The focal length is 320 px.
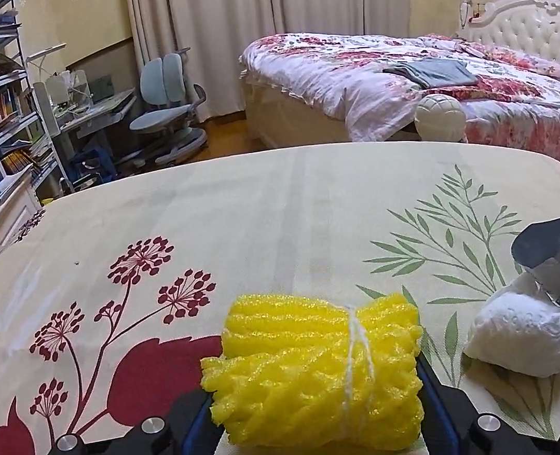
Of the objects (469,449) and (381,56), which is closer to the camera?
(469,449)

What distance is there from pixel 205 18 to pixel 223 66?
0.471 meters

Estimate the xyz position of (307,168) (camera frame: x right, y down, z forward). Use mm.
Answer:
(25, -56, 298)

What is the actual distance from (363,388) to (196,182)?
279 mm

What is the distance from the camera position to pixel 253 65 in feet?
4.834

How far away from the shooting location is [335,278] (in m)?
0.178

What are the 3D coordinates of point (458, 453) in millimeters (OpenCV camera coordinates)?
(41, 52, 52)

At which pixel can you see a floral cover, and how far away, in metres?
[448,73], 0.582 metres

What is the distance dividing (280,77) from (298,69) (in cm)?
10.1

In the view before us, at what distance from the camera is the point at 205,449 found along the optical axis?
73 mm

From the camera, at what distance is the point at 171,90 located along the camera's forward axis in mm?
2120

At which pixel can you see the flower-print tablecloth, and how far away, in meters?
[267,223], 0.235 meters

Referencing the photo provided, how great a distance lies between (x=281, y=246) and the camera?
21.0 centimetres

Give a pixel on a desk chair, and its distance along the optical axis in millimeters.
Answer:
(168, 104), 2200 millimeters

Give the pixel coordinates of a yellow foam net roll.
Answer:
(318,374)

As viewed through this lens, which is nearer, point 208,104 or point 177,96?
point 177,96

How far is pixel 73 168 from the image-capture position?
5.380ft

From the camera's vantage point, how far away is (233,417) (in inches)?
2.98

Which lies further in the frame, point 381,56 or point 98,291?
point 381,56

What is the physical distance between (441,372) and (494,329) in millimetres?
33

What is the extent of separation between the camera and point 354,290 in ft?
0.550
